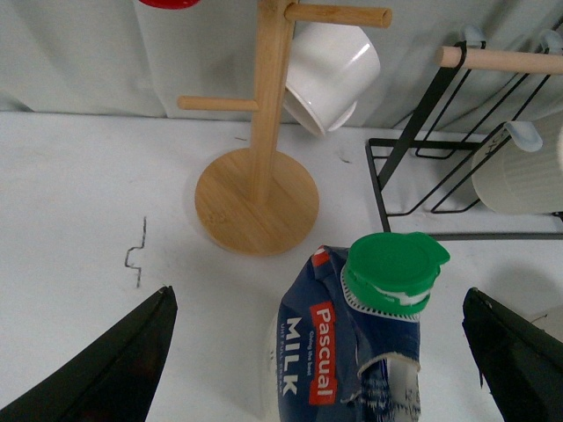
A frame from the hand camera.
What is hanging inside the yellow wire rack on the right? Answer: The wire rack on the right is black, not yellow, and a whitish cup-like object can be seen in it.
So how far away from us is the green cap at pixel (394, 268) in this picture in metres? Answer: 0.117 m.
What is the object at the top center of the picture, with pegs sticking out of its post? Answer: It is a wooden mug stand with a round base.
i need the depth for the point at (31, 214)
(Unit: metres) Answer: 0.335 m.
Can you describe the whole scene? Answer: A soft-looking milk bottle labelled Pascual stands on a white surface between two dark gripper fingers. Behind it are a wooden stand with a white mug and a black wire rack with a wooden bar. A pale curtain-like fabric hangs in the background.
